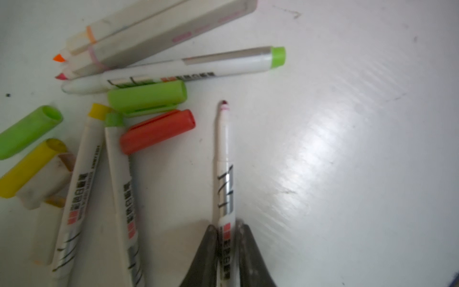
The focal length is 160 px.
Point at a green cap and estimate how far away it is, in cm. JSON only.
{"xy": [155, 98], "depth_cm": 9.0}
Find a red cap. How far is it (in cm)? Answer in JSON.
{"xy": [166, 126], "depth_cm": 9.0}
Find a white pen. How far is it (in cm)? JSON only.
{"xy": [118, 159], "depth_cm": 9.4}
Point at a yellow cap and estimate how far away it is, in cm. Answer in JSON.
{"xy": [51, 146], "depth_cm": 9.6}
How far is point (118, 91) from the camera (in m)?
0.090
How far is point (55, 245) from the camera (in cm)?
10.0
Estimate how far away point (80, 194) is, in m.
0.096
